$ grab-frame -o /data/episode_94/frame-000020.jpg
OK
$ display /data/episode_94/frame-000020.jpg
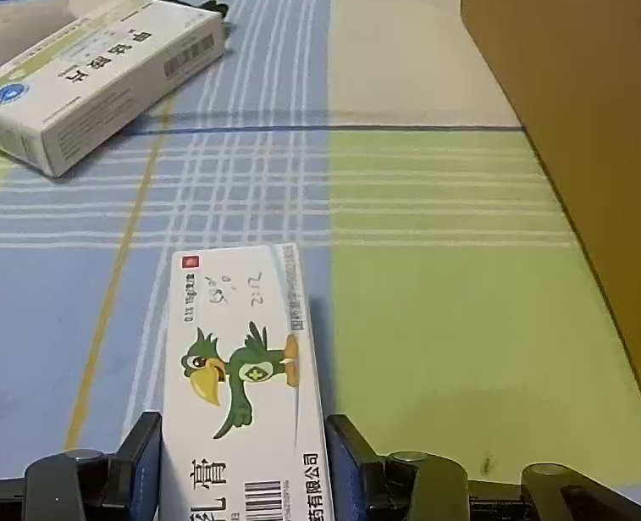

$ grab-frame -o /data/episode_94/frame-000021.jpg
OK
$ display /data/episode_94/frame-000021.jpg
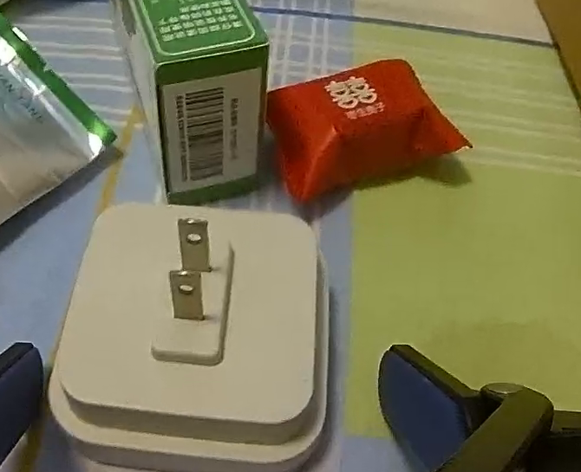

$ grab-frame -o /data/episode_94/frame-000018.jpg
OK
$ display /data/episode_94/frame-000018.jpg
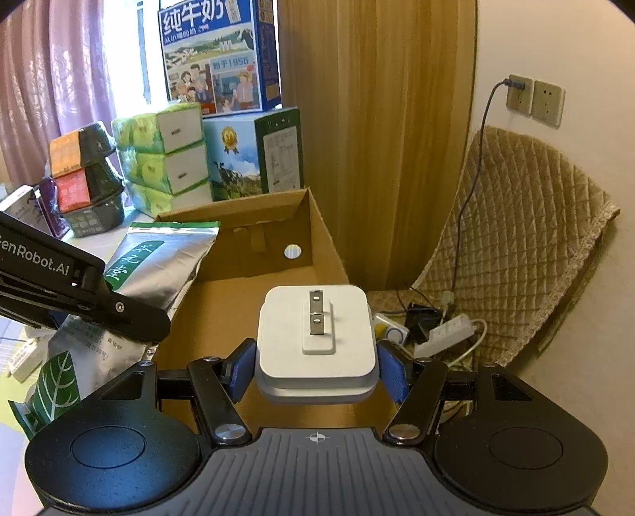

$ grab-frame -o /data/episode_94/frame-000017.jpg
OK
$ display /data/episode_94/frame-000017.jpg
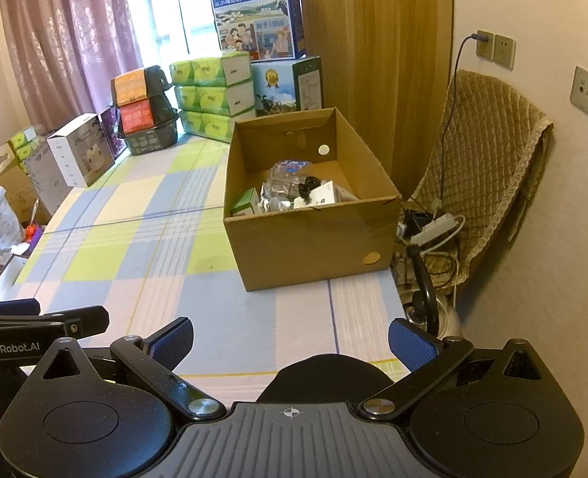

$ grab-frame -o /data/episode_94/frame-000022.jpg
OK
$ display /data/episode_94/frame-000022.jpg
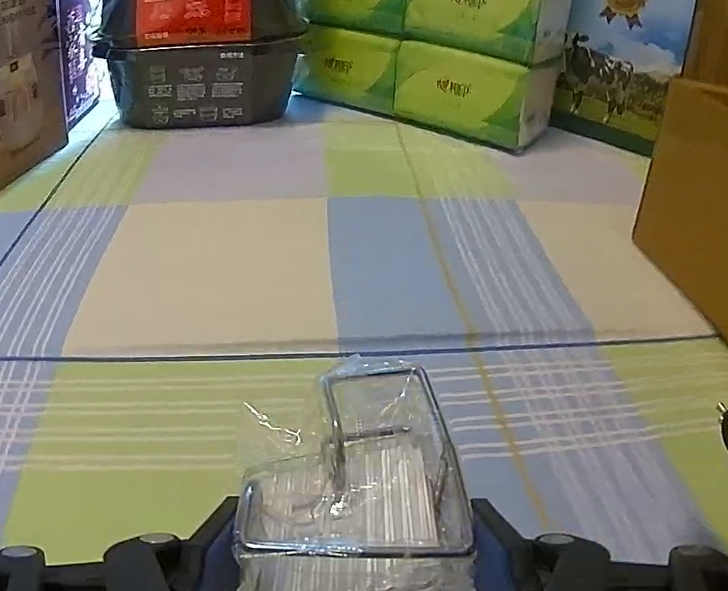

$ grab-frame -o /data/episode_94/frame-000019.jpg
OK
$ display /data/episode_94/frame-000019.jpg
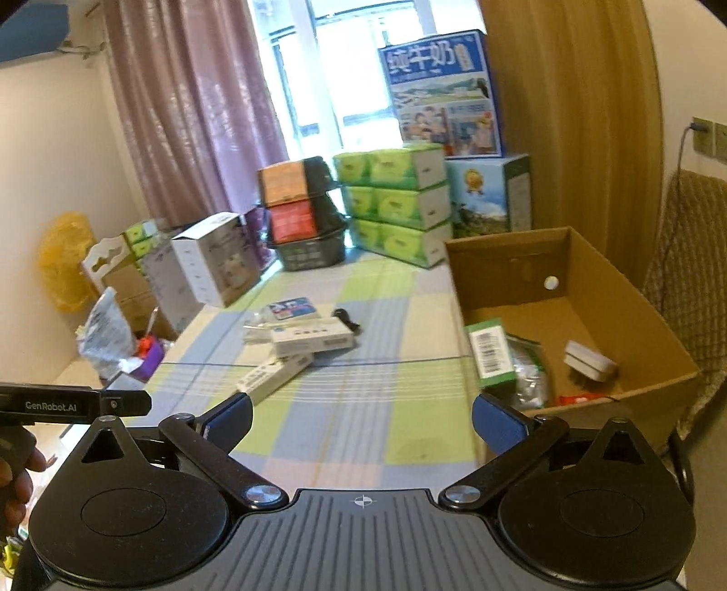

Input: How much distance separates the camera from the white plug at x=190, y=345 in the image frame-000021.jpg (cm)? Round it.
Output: 14
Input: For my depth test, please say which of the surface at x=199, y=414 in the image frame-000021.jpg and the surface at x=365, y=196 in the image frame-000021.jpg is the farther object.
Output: surface at x=365, y=196 in the image frame-000021.jpg
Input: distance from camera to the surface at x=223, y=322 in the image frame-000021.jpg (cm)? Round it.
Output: 14
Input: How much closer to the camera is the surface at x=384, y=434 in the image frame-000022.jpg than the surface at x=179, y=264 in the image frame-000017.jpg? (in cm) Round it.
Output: 32
